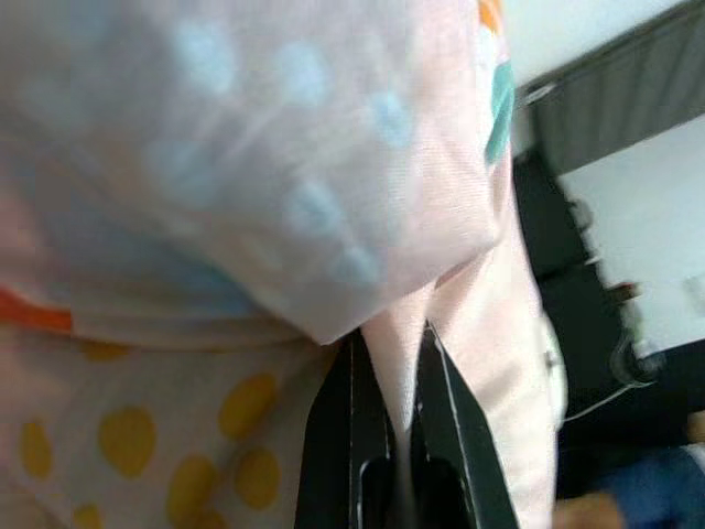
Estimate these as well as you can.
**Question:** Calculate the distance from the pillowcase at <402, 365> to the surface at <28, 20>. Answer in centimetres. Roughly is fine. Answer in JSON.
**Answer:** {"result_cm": 10}

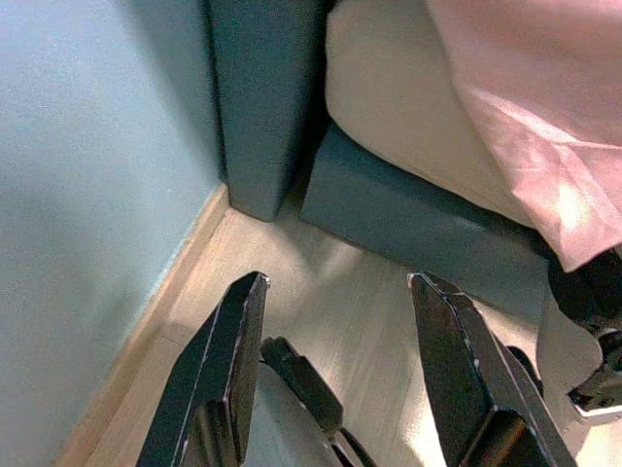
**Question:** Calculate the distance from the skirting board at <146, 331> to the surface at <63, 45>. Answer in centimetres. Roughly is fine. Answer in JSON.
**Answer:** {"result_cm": 40}

